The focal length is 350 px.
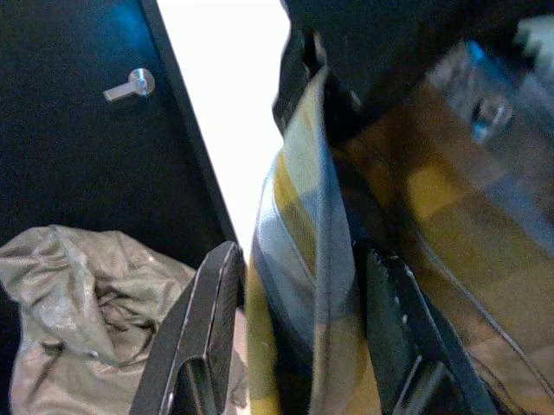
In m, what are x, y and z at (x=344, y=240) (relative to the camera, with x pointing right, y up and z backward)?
(0.017, -0.009, -0.086)

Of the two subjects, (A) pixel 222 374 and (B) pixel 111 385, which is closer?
(A) pixel 222 374

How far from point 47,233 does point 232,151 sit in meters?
0.505

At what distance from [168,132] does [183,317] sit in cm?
93.2

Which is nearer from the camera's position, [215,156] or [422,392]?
[422,392]

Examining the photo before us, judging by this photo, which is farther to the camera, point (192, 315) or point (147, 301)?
point (147, 301)

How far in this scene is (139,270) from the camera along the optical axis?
840 mm

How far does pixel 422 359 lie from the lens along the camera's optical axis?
0.217ft

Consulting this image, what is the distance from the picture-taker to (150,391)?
6.6 cm

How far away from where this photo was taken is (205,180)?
0.925m

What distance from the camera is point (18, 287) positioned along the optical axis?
2.647 ft

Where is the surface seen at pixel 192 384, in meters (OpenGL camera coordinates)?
(-0.016, -0.034, -0.066)

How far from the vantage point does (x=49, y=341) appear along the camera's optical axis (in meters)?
0.773

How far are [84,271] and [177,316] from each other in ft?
2.613

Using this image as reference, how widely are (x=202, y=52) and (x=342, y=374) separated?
0.874 metres

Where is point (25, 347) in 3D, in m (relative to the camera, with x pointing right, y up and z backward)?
(-0.610, -0.350, -0.850)

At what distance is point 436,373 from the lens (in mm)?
65

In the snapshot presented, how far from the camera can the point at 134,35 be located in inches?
33.67

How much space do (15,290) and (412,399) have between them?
3.241 ft

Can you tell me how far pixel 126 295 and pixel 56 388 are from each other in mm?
269

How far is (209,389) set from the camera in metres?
0.069
